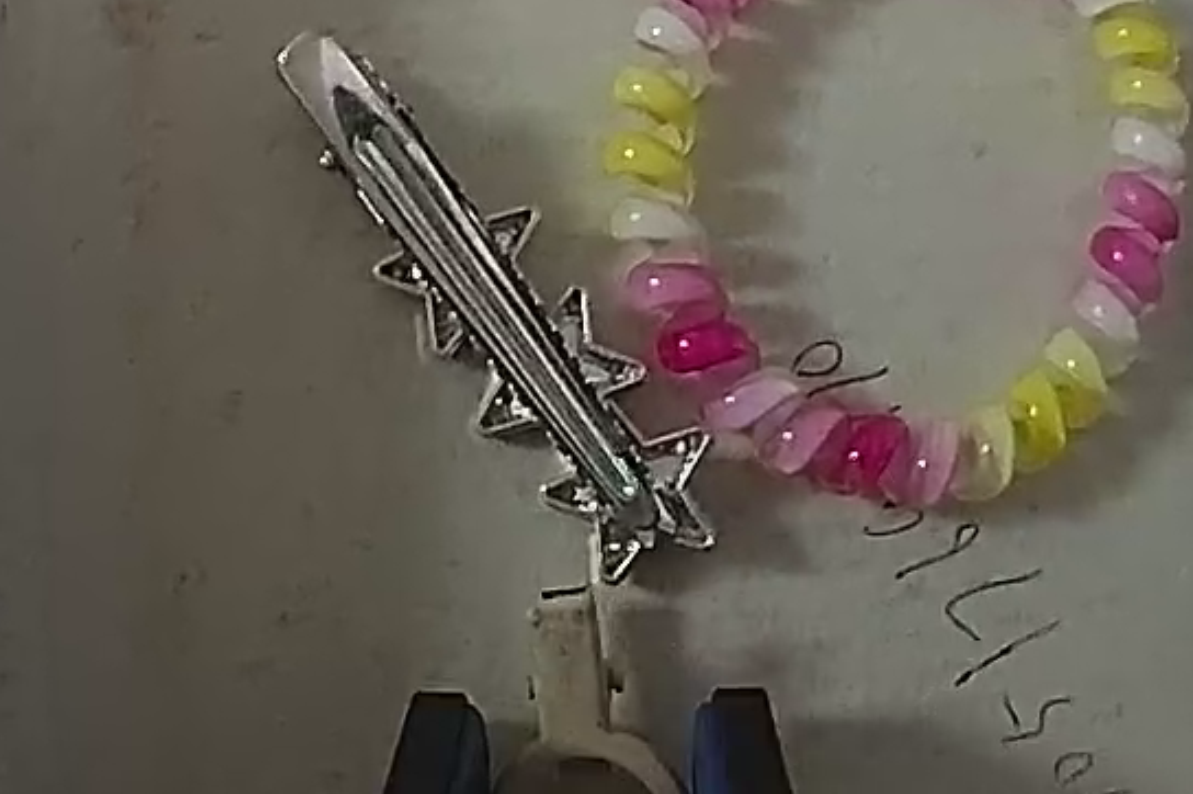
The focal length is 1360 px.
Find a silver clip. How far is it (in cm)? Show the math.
Pixel: (450, 257)
Endpoints: (286, 46), (681, 547)
Apparent size = sqrt((681 - 286)^2 + (547 - 46)^2) = 638 px
Actual size ≈ 6.7 cm
Distance from the camera = focal length * actual size / apparent size = 1360 * 6.7 / 638 = 14.3 cm
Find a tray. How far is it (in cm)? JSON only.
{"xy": [196, 514], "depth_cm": 13.5}
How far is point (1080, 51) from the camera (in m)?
0.149
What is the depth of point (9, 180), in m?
0.130
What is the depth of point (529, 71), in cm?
14.5
